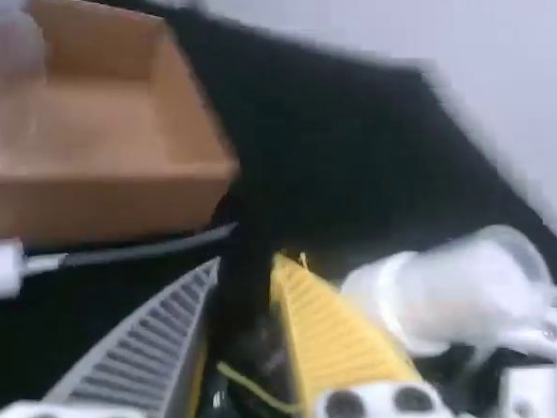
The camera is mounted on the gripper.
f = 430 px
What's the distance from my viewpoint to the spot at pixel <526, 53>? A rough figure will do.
~0.67 meters
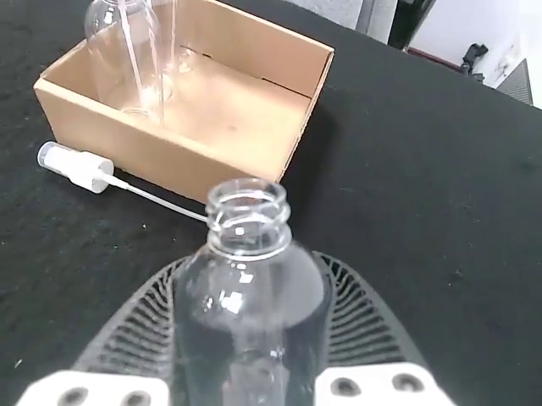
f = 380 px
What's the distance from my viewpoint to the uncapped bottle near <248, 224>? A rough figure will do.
~0.12 meters
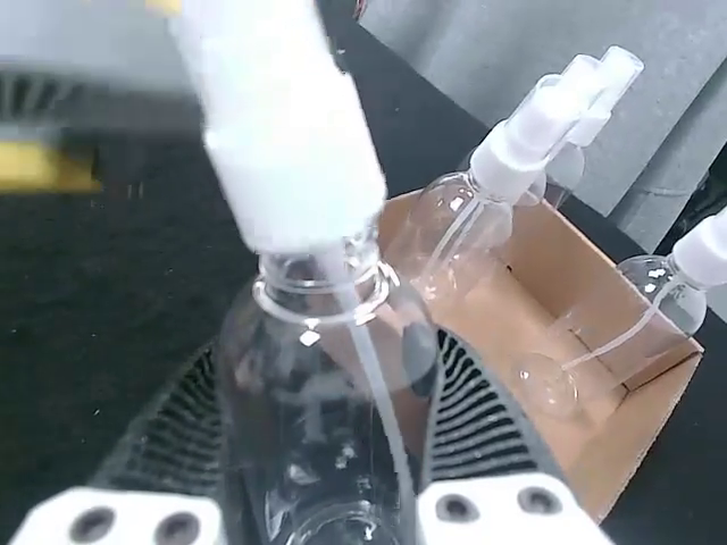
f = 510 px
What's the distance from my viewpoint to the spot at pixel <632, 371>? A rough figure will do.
~0.24 meters
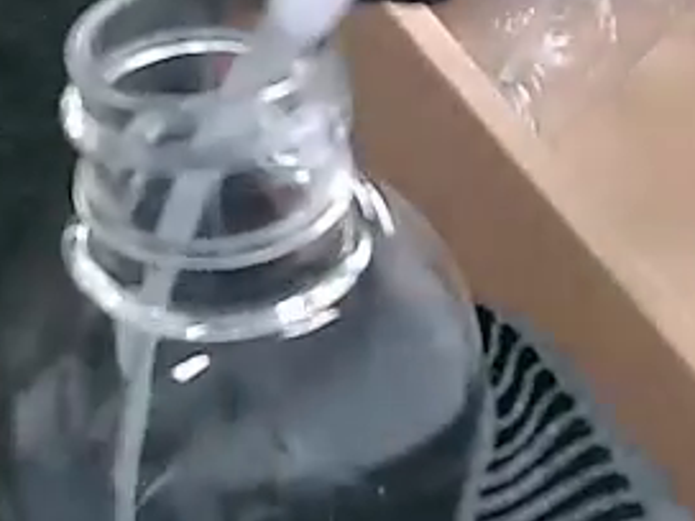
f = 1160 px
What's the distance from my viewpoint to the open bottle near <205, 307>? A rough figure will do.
~0.10 meters
